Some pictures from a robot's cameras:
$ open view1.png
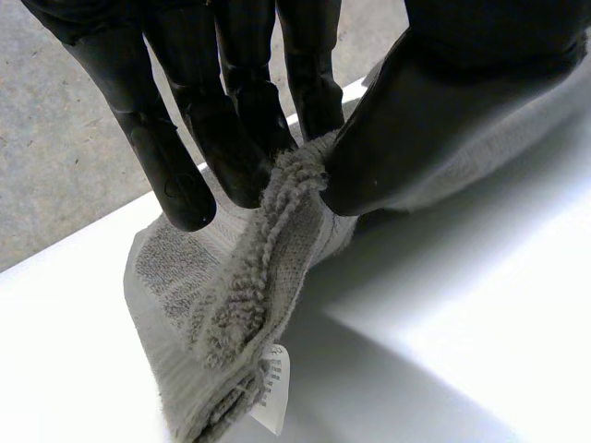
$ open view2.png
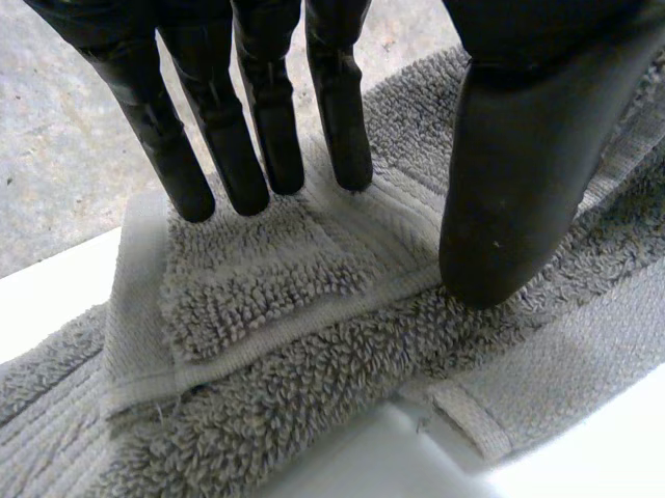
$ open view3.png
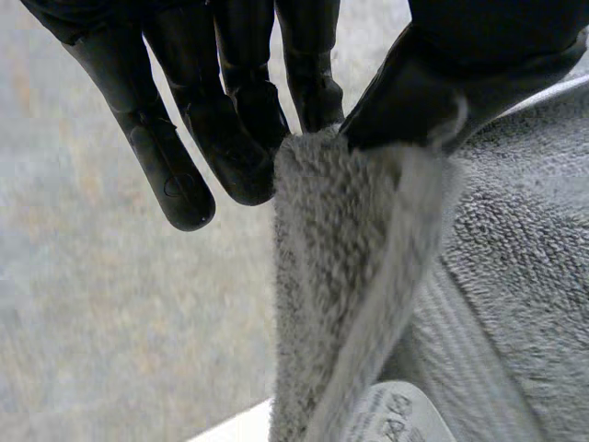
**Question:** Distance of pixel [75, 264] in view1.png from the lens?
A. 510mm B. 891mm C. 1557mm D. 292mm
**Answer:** A

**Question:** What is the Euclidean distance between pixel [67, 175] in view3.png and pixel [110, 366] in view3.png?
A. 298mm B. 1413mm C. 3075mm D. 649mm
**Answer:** A

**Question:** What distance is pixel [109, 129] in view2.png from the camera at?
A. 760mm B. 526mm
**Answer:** B

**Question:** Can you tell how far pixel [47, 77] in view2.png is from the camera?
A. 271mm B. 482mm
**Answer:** B

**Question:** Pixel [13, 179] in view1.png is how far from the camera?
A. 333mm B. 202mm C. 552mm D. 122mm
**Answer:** C

